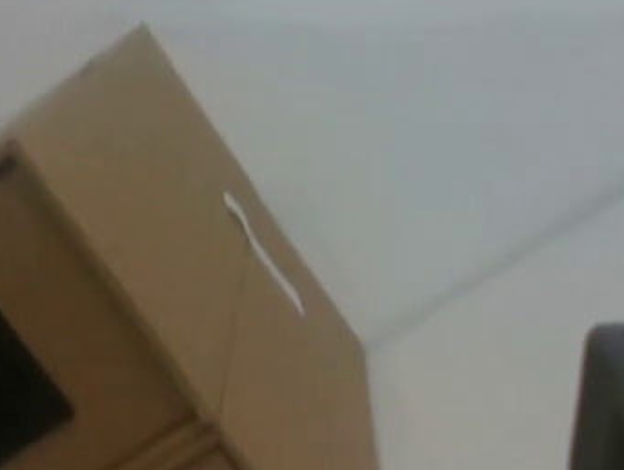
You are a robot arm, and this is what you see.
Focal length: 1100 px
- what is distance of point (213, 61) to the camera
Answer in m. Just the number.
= 0.704
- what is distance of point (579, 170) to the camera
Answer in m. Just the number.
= 0.752
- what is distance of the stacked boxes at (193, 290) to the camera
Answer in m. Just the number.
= 0.504
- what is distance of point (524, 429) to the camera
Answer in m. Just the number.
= 0.590
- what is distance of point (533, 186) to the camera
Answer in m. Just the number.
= 0.753
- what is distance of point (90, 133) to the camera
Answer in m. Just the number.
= 0.483
